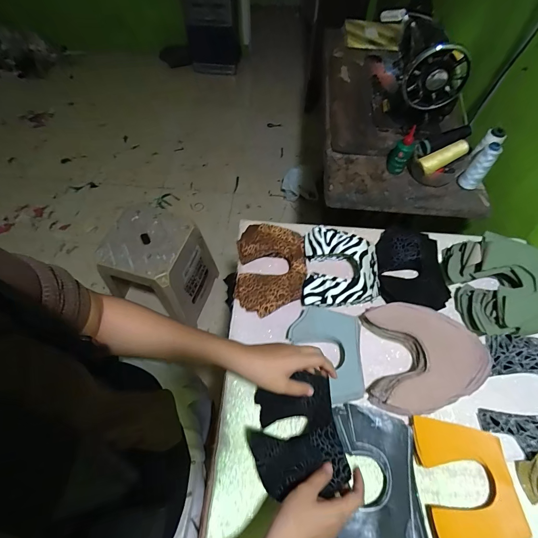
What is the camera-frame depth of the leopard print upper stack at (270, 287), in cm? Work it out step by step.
Edges: (263, 223), (263, 317)
Physical size across the line of sight ≈ 18.6 cm
Apparent size = 317 - 223 = 94 px
Focal length ≈ 310 px
Distance from the camera = focal length × physical size / apparent size = 310 × 18.6 / 94 = 61.3 cm
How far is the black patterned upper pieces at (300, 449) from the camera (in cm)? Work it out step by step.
Edges: (296, 372), (327, 499)
Physical size across the line of sight ≈ 18.7 cm
Apparent size = √((327 - 296)² + (499 - 372)²) = 131 px
Distance from the camera = focal length × physical size / apparent size = 310 × 18.7 / 131 = 44.3 cm
